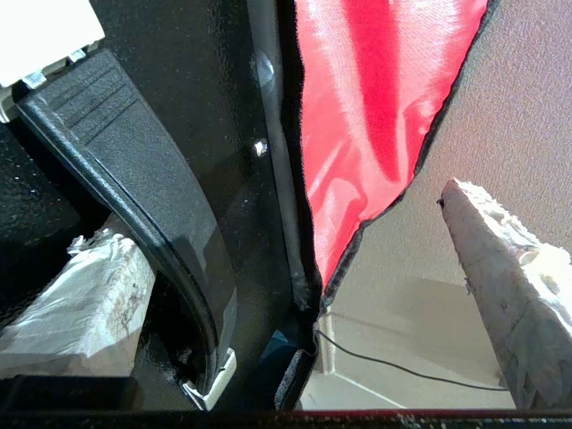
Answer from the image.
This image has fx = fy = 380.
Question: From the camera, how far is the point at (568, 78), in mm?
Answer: 275 millimeters.

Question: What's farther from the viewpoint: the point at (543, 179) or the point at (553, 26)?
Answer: The point at (543, 179).

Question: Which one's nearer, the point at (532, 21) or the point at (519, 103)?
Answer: The point at (532, 21).

